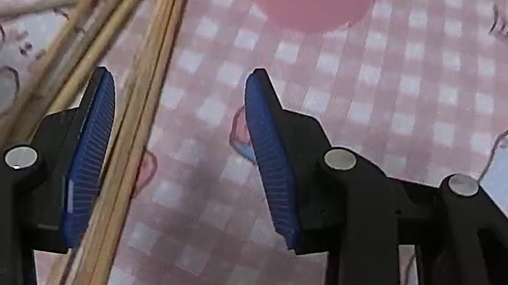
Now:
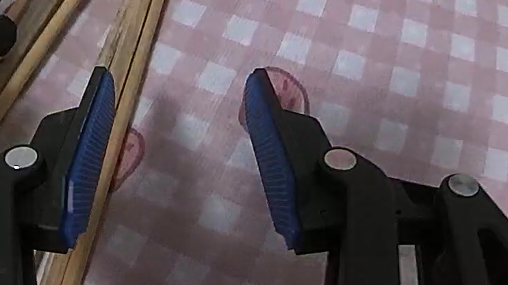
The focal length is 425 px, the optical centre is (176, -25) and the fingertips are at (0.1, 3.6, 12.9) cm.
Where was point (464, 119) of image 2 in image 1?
[409, 142]
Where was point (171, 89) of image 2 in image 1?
[177, 119]
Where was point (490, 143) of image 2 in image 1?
[430, 161]
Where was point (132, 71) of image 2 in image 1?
[146, 106]
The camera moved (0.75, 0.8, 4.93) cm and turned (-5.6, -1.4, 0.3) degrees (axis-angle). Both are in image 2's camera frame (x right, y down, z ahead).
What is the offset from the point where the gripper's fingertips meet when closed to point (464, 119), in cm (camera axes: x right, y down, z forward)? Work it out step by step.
Same point in image 1: (409, 142)
Lens distortion: too large to triangulate
Depth: about 13.1 cm
Right of the camera: about 11.2 cm
Down from the camera: about 5.6 cm
Offset = (right, down, depth) - fingertips = (11.2, 5.6, 13.1) - (0.1, 3.6, 12.9) = (11.1, 2.0, 0.2) cm
Would closing now pinch that exact spot? no
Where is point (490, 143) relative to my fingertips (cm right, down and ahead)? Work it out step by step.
Same point in image 1: (430, 161)
Lens distortion: too large to triangulate
Depth: about 12.2 cm
Right of the camera: about 12.2 cm
Down from the camera: about 6.6 cm
Offset = (right, down, depth) - fingertips = (12.2, 6.6, 12.2) - (0.1, 3.6, 12.9) = (12.1, 3.0, -0.7) cm
Would closing now pinch that exact spot? no
